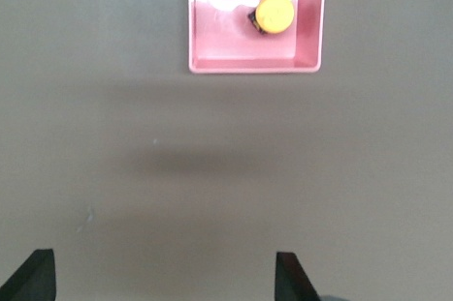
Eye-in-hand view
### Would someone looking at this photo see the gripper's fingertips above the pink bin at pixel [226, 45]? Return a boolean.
False.

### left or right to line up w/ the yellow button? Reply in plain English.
Relative to the gripper, the yellow button is on the right.

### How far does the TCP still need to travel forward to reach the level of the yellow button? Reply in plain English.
Moving straight along its axis, the tool tip reaches the level of the yellow button after 23.7 cm.

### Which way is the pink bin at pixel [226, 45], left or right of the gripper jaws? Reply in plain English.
To line up with the pink bin, the gripper must shift right.

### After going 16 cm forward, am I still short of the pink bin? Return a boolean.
true

